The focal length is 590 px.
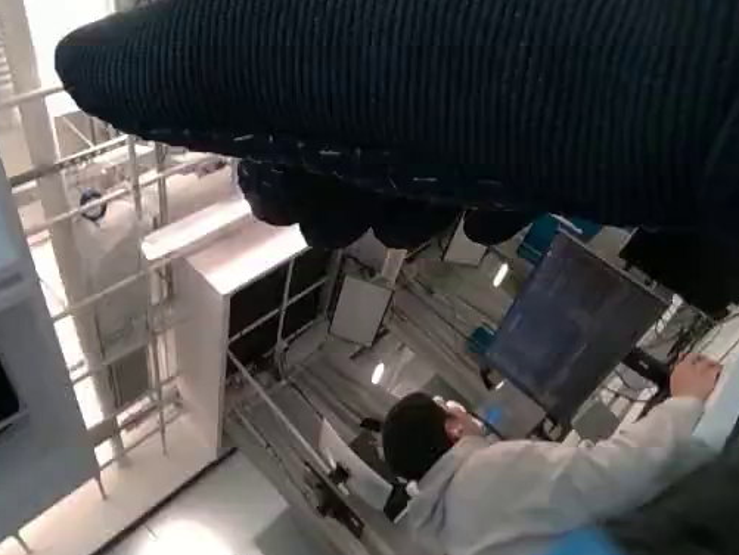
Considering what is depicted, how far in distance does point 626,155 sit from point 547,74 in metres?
0.011

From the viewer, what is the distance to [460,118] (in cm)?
6.5

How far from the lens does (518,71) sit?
0.201 ft

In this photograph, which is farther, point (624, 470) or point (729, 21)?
point (624, 470)

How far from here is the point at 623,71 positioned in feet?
0.189

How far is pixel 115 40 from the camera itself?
0.260 feet

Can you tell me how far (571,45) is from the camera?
58 millimetres

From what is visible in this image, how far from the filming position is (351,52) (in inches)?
2.59

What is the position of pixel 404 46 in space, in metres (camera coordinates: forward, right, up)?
(0.064, 0.004, 0.024)

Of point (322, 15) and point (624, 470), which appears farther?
point (624, 470)

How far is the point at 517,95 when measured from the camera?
0.203 ft

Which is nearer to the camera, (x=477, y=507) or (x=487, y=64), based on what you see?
(x=487, y=64)

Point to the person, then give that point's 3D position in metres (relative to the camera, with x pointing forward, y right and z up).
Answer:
[514, 490], at (1.088, 0.265, -0.392)

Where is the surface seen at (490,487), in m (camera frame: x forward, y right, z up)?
(1.112, 0.227, -0.396)

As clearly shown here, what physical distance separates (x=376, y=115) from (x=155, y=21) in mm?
33

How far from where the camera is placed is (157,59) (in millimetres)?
76
